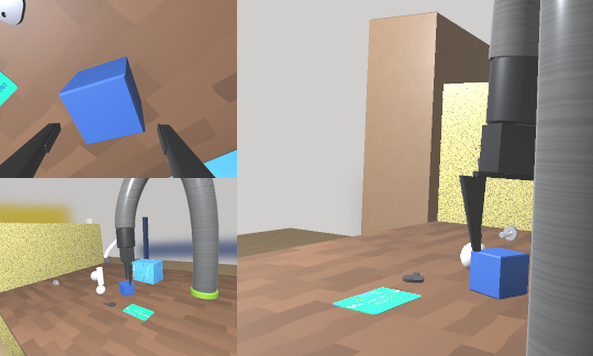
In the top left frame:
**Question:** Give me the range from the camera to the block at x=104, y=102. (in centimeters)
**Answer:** Approx. 10.0 centimeters.

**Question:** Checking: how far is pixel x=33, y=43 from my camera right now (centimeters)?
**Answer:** Approx. 13.4 centimeters.

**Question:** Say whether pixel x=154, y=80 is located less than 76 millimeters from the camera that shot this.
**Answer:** Nope.

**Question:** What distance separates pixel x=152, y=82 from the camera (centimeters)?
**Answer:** Approx. 14.2 centimeters.

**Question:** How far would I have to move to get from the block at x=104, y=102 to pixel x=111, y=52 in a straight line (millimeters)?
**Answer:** Approx. 52 millimeters.

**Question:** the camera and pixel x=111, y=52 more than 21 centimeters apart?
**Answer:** Nope.

